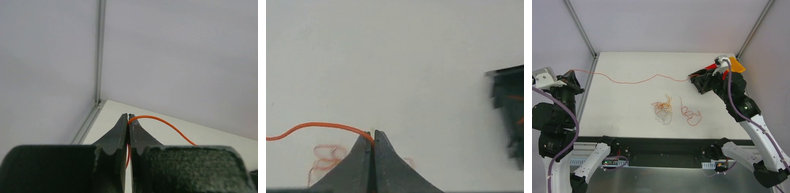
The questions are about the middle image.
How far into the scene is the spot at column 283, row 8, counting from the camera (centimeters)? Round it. 75 centimeters or so.
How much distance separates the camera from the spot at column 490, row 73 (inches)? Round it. I'd say 19 inches.
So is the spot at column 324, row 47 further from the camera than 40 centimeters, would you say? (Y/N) Y.
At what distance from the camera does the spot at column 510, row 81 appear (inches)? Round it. The depth is 20 inches.
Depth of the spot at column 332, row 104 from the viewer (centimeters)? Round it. I'd estimate 58 centimeters.
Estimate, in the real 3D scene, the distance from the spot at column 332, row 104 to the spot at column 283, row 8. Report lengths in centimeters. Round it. ~36 centimeters
